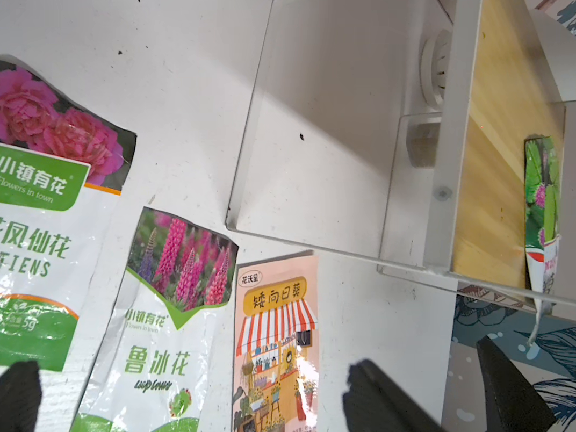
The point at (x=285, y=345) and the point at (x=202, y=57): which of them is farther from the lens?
the point at (x=285, y=345)
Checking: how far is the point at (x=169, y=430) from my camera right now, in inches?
10.9 inches
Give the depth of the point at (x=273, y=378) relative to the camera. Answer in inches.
14.7 inches
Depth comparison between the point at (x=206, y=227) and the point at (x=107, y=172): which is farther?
the point at (x=206, y=227)
